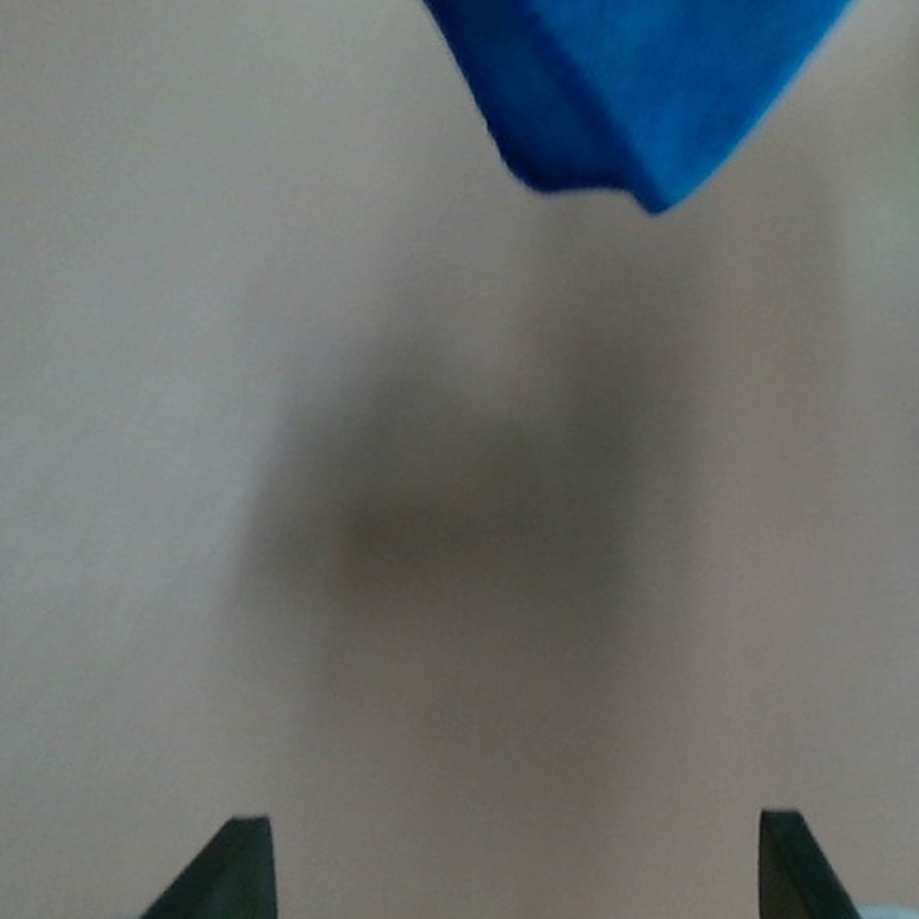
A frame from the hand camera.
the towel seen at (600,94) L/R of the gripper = right
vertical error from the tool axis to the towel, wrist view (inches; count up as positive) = 5
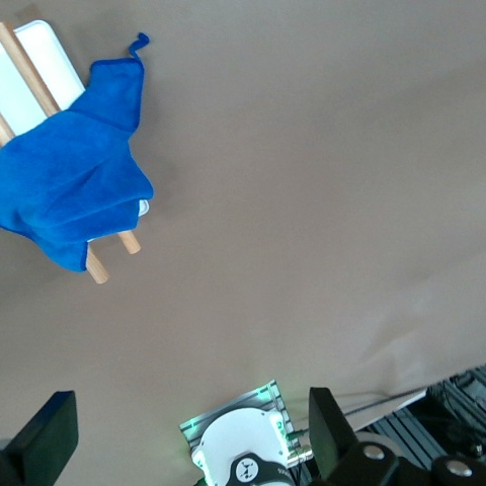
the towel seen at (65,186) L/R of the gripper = left
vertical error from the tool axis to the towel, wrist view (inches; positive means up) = 4
